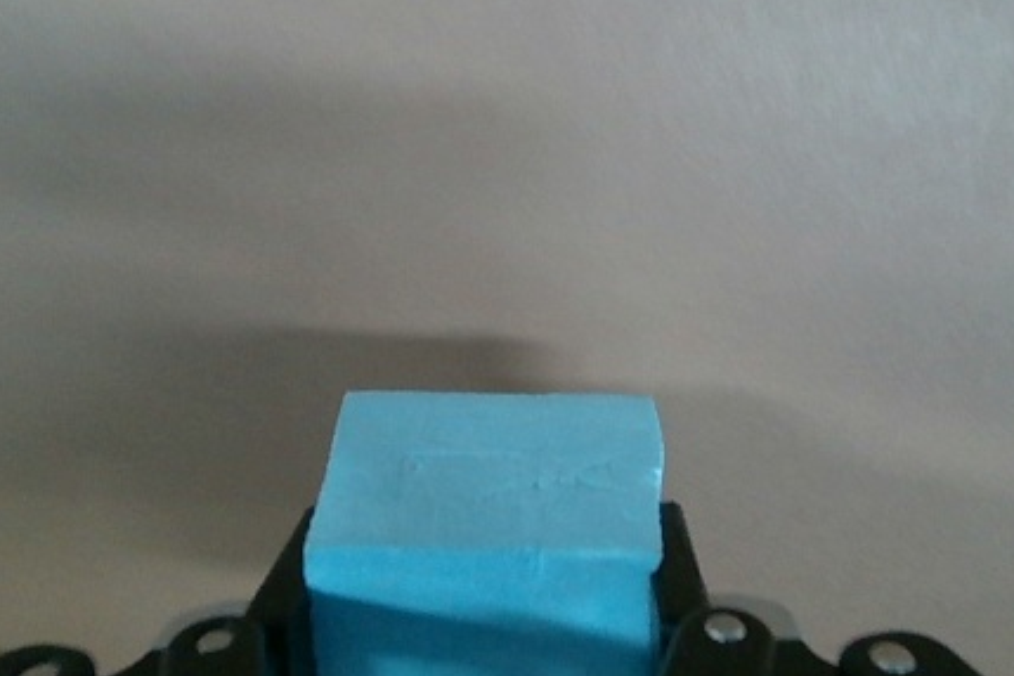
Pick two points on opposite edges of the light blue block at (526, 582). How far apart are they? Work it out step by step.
Physical size ≈ 4.9 cm
Opposite edges: (308, 582), (648, 582)
Size in the image = 648 − 308 = 340 px
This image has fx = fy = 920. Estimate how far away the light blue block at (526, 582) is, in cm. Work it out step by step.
Depth = focal length × physical size / size in the image = 920 × 4.9 / 340 = 13.3 cm
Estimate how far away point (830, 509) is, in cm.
24.7
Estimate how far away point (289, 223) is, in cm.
23.3
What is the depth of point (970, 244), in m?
0.24
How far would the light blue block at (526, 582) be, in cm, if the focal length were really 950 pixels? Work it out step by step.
Depth = focal length × physical size / size in the image = 950 × 4.9 / 340 = 13.7 cm
